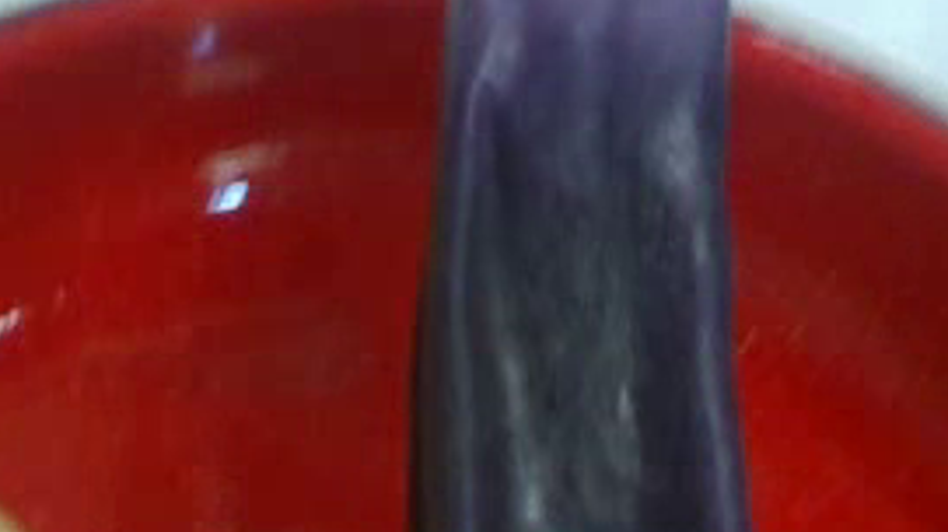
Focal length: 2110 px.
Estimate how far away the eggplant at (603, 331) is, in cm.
17.8
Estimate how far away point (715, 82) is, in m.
0.19
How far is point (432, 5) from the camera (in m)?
0.28
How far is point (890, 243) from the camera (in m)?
0.27
